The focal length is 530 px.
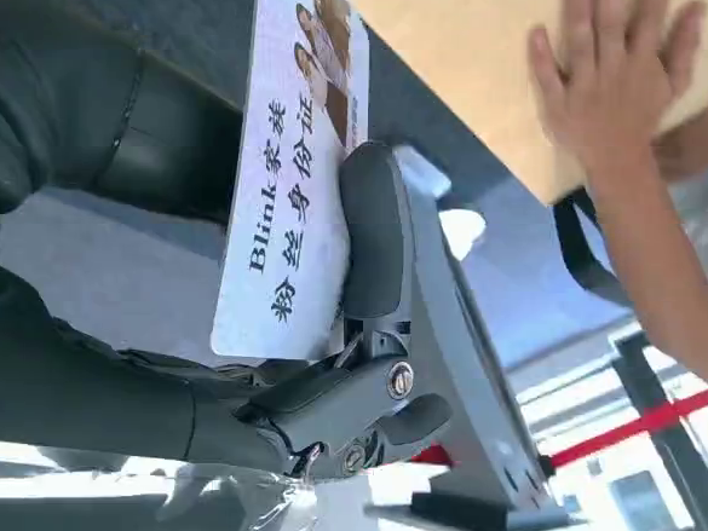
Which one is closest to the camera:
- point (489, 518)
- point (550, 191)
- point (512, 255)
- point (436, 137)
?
point (550, 191)

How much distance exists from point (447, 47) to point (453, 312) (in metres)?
1.10

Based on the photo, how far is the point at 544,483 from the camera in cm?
122.8

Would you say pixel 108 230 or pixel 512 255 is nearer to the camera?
pixel 108 230

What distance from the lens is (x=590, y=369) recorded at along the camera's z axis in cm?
338.8

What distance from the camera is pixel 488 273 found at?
2311 millimetres

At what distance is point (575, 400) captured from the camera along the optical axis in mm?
3392

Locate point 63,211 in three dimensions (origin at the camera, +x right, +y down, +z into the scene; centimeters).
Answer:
(-84.3, -15.8, 152.9)

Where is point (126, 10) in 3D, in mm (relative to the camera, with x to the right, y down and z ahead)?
(-468, -526, 1078)

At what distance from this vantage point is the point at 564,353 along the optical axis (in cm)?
338.2

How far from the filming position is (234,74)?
1263 mm

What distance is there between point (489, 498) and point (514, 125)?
0.81m

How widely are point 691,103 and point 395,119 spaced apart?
990 millimetres

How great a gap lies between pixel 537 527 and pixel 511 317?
1.81 meters

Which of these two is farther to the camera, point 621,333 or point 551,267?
point 621,333

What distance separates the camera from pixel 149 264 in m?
1.78

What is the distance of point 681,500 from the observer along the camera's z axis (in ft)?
9.35
